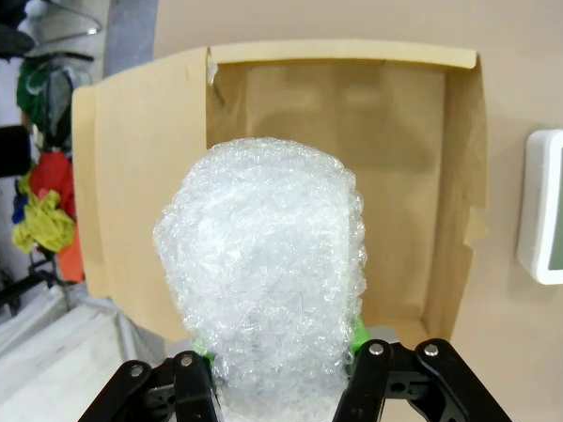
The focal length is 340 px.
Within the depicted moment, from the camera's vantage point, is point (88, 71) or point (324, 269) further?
point (88, 71)

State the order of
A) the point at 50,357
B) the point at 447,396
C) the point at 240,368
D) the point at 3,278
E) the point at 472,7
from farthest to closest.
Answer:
the point at 3,278, the point at 50,357, the point at 472,7, the point at 240,368, the point at 447,396

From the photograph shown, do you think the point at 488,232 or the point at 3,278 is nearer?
the point at 488,232

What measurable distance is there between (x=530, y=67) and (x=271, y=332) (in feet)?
1.079

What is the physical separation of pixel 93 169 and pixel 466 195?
0.342 metres

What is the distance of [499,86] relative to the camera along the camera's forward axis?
25.5 centimetres

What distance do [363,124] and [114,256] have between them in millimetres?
266

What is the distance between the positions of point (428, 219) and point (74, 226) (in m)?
1.376

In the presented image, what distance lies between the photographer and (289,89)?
0.954ft

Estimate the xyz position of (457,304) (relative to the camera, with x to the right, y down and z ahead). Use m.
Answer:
(0.131, 0.069, 0.225)

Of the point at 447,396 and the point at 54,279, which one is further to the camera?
the point at 54,279

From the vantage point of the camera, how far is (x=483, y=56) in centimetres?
25.2

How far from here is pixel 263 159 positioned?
0.110m

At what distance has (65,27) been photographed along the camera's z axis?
49.12 inches

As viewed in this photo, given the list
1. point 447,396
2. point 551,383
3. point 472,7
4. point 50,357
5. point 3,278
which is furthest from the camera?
point 3,278

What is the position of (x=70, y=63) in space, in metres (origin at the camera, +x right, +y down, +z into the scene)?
(-0.918, -0.646, 1.188)

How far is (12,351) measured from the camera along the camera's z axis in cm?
104.1

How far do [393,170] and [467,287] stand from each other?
142 mm

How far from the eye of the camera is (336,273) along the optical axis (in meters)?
0.101

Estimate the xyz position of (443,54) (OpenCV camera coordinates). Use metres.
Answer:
(0.102, -0.098, 0.183)

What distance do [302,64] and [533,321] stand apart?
0.364m

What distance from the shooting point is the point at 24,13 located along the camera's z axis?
4.142ft

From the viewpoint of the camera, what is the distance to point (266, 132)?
30.4 cm
